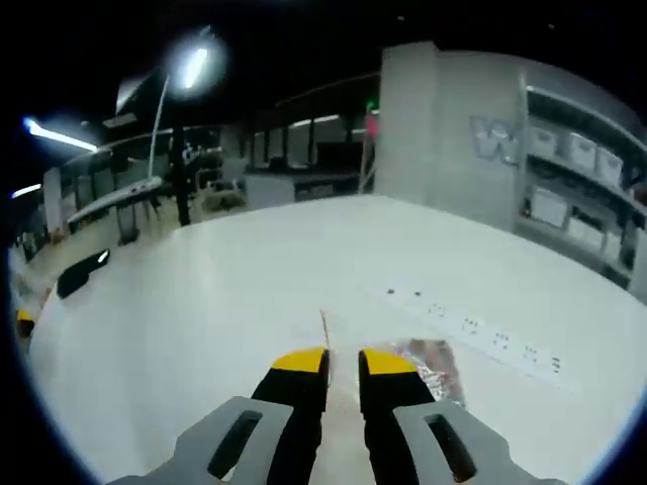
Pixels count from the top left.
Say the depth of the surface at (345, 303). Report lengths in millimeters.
232 millimeters.
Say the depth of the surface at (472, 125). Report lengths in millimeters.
1713 millimeters.
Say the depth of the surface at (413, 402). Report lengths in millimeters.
60 millimeters.
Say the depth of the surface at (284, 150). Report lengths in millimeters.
3974 millimeters.
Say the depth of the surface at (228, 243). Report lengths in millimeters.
368 millimeters.
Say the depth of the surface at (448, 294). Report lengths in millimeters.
250 millimeters.
